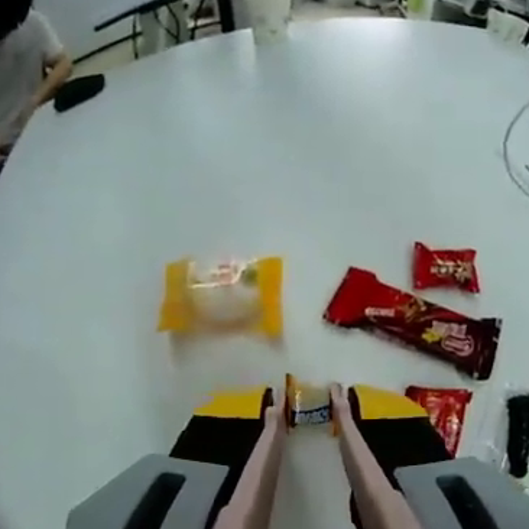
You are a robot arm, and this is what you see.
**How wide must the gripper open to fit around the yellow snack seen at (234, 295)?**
Approx. 3.7 cm

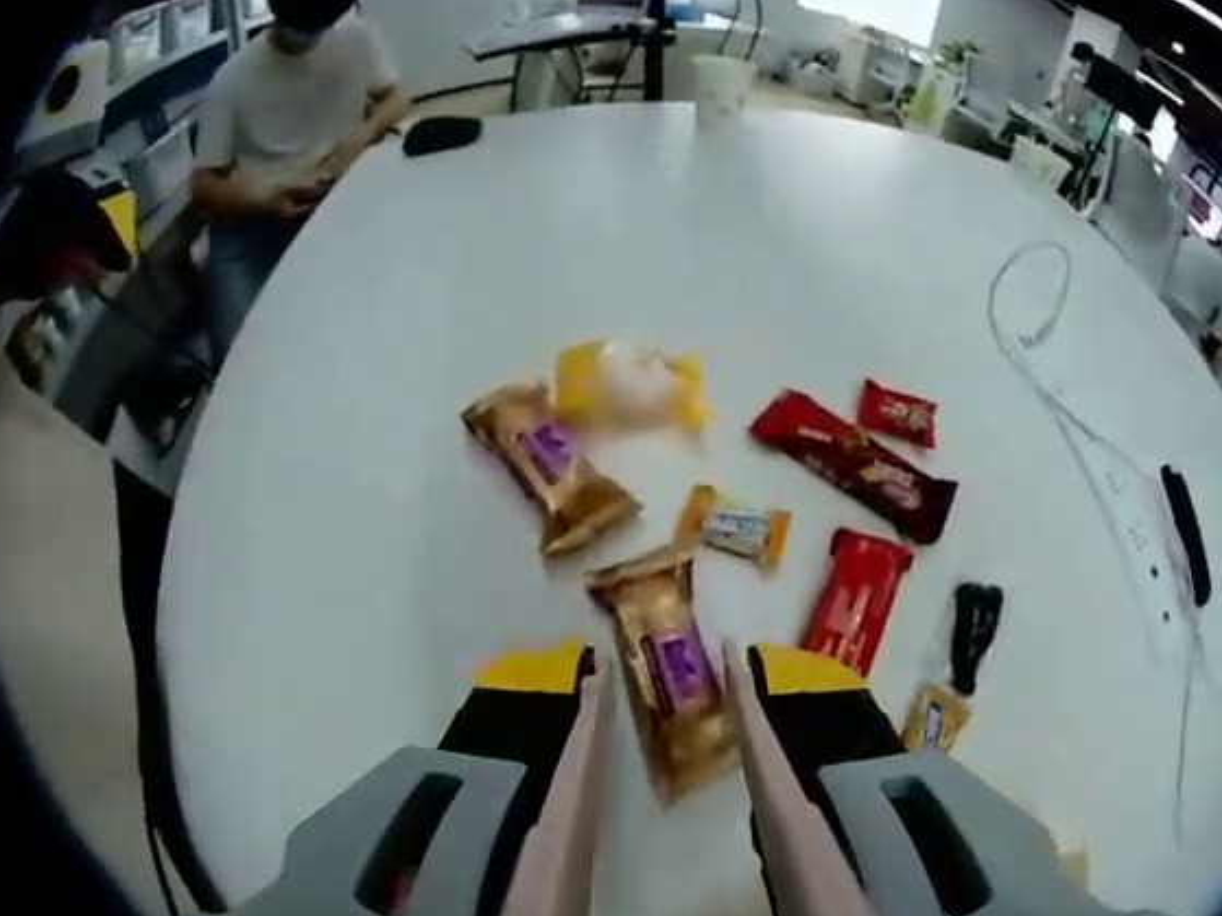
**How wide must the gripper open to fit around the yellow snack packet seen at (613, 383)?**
Approx. 3.9 cm

